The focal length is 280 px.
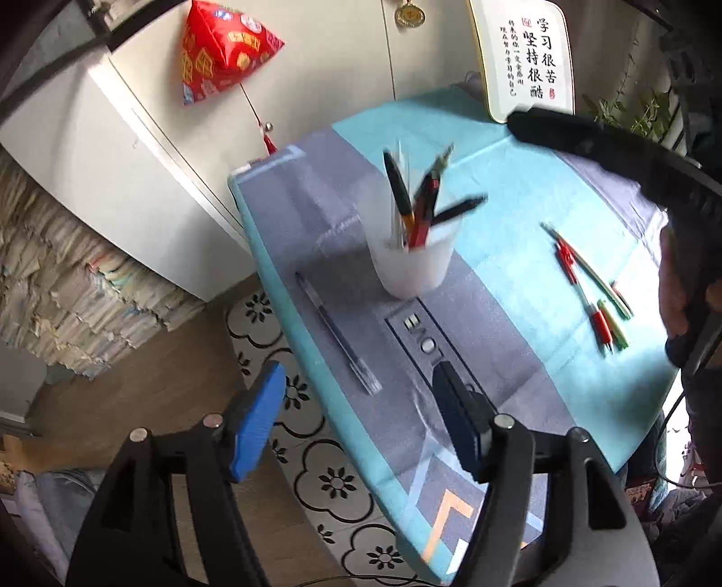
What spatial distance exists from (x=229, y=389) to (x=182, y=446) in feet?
2.766

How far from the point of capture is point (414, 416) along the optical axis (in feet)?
0.713

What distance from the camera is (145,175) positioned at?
0.377m

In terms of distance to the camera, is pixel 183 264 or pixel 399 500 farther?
pixel 183 264

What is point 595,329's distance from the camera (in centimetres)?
21.2

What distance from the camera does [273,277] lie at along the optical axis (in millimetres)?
286

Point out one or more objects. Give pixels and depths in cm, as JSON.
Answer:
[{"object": "table", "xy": [518, 190], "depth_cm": 28.4}]

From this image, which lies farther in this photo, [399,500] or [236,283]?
[236,283]

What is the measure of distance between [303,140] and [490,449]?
0.431 m

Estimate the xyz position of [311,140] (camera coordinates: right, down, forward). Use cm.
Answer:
(-7.7, -23.3, 36.6)

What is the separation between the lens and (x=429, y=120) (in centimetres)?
34.8

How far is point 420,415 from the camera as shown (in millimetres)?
217

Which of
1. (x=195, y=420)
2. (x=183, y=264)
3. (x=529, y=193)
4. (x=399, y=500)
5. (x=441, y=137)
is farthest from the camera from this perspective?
(x=195, y=420)

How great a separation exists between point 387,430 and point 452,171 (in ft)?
0.974

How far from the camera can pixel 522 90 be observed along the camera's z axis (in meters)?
0.287

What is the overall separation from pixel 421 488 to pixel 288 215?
0.321 meters

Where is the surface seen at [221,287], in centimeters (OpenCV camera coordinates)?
(-45.1, -2.2, 80.4)

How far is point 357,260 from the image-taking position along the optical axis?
279 millimetres
